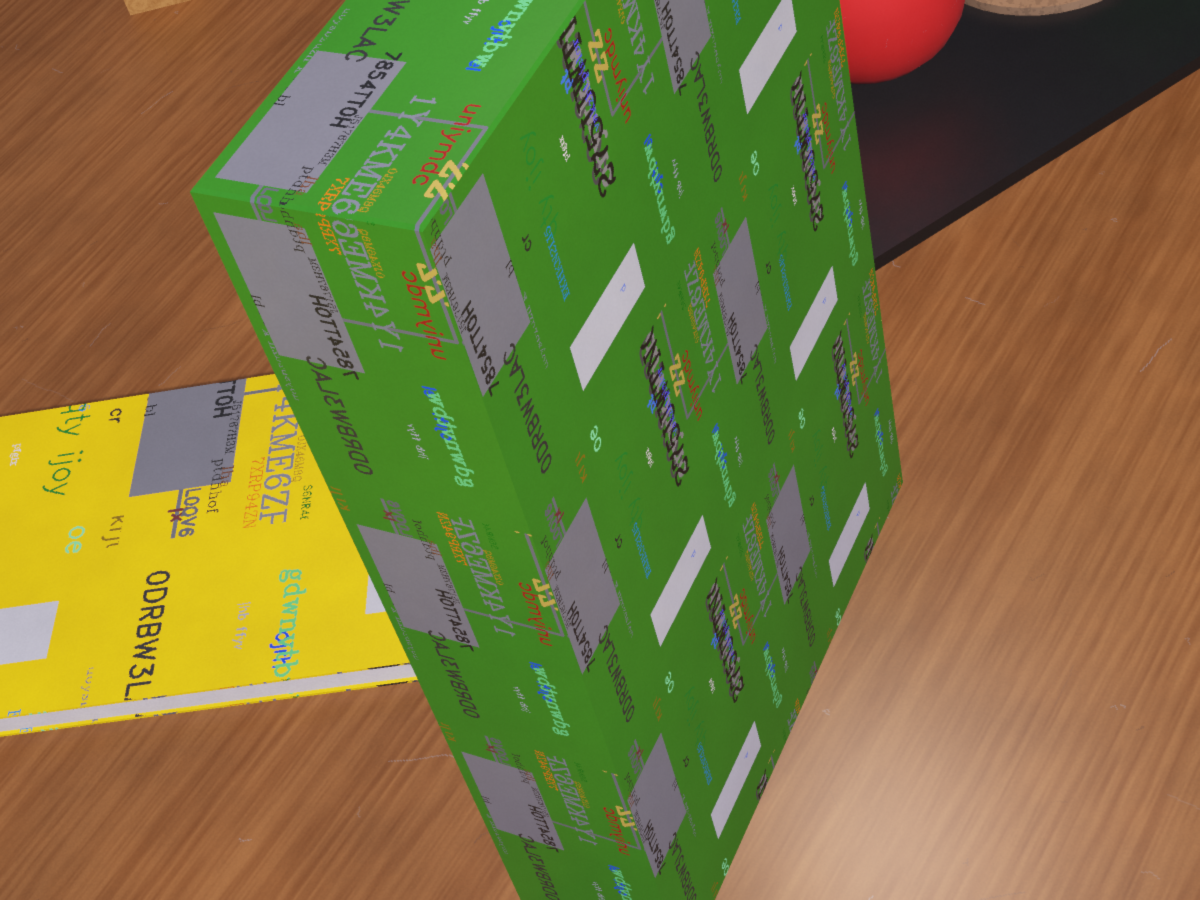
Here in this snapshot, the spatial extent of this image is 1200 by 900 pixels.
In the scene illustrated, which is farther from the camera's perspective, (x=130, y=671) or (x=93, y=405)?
(x=93, y=405)

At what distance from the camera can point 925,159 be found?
774 millimetres

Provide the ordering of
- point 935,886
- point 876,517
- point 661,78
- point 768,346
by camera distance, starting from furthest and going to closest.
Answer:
point 876,517, point 935,886, point 768,346, point 661,78

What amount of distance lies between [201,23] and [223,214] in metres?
0.616

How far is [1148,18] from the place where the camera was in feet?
2.639

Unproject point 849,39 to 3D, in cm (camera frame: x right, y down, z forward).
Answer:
(9.9, -16.3, 76.8)

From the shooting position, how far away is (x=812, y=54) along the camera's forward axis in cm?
51.5

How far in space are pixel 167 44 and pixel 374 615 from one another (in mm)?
408

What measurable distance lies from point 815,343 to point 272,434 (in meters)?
0.258

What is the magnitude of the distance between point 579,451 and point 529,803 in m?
0.135

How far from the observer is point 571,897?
0.566m

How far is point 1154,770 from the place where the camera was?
58.0 cm

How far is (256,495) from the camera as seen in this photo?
28.22 inches

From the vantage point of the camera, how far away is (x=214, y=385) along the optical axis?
0.762 m

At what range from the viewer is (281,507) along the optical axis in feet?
2.330

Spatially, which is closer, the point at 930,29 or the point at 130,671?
the point at 130,671

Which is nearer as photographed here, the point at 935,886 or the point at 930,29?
the point at 935,886

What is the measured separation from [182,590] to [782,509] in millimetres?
242

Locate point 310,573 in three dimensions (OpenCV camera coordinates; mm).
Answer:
(-103, 44, 686)

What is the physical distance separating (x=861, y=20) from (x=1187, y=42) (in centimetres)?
14.0

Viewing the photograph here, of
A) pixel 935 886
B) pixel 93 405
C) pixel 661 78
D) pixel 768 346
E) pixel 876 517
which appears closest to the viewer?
pixel 661 78

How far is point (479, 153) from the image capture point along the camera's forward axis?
14.52 inches

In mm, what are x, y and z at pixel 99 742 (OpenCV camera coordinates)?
(-173, 101, 668)
